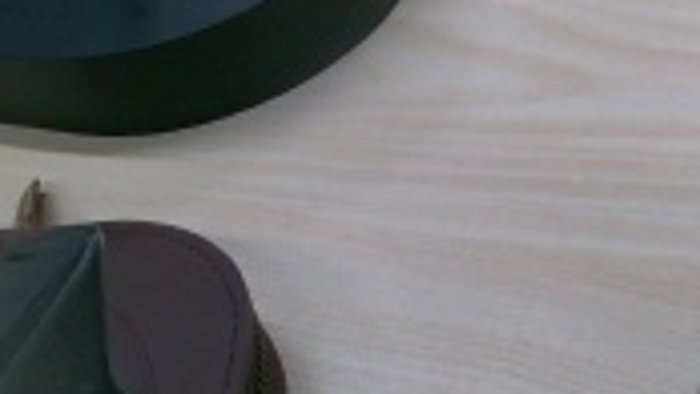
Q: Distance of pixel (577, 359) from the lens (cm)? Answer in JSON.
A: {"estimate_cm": 17.0}
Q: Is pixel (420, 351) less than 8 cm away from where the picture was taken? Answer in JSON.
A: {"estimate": false}
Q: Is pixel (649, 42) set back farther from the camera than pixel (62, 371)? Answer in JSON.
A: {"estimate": true}
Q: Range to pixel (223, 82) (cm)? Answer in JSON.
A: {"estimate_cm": 22.9}
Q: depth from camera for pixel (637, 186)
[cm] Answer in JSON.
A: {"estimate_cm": 19.3}
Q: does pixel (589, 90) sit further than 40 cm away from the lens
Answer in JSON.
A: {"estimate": false}
